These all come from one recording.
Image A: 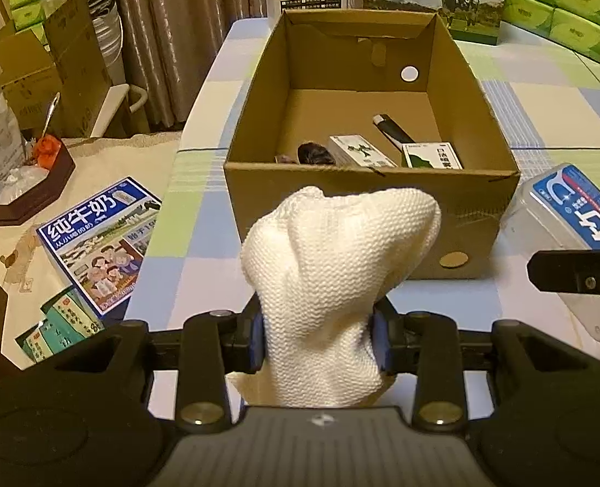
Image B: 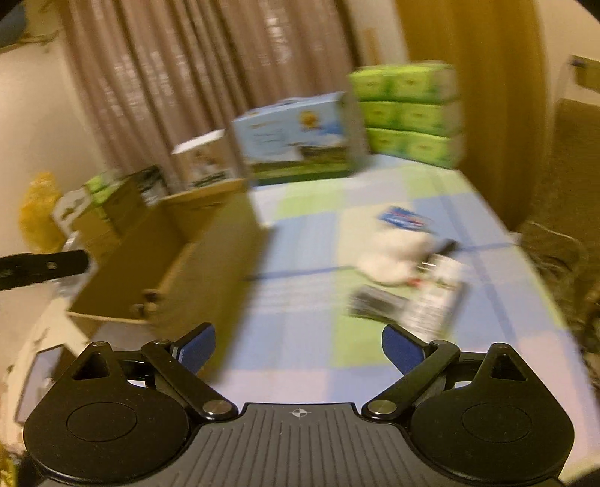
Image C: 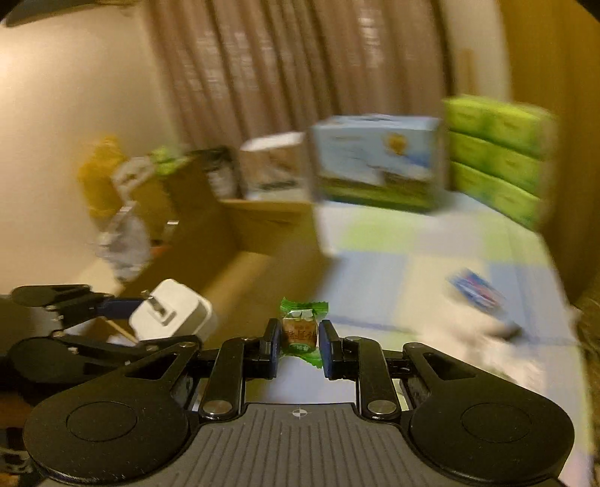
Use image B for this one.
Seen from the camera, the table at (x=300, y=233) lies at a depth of 55 cm.
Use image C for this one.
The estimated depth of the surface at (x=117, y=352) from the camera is 13 cm.
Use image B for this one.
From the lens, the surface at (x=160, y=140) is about 149 cm away.
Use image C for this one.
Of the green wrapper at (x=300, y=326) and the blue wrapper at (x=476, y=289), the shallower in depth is the green wrapper.
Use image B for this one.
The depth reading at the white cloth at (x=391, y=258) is 38 cm.
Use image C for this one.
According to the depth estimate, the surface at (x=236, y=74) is 139 cm from the camera.
